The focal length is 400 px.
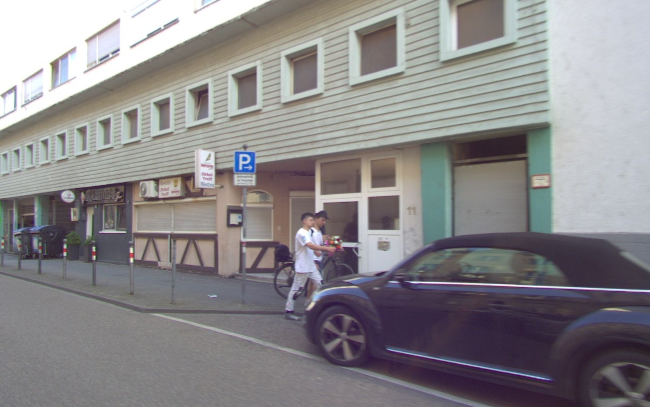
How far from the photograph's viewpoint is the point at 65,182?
53.7ft

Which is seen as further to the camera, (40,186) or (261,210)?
(40,186)

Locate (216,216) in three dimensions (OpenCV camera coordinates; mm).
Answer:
(-3074, 362, 11181)

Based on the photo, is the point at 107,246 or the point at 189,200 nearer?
the point at 189,200

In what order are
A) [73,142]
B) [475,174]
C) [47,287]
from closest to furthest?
1. [475,174]
2. [47,287]
3. [73,142]

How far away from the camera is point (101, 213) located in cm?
1529

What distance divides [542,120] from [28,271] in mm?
14944

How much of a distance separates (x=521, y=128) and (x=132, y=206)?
12312 millimetres

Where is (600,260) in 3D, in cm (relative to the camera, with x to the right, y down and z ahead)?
(214, 43, 320)

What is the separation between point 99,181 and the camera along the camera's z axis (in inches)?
579

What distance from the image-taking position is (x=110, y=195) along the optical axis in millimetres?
14680

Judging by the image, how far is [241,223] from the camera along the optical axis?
11098mm

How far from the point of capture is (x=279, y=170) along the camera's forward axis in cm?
1100

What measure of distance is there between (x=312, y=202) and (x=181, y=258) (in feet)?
14.7

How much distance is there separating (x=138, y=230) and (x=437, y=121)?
1100cm

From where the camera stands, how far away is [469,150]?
27.4ft

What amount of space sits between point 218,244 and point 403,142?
19.8ft

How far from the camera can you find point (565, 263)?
10.8 feet

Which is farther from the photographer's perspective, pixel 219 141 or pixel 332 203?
pixel 219 141

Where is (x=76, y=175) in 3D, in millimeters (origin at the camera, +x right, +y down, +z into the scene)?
(-10106, -1095, 15816)

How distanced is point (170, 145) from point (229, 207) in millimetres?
3078

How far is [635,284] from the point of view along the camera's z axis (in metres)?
3.05

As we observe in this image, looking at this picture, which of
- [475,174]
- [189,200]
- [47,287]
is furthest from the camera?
[189,200]
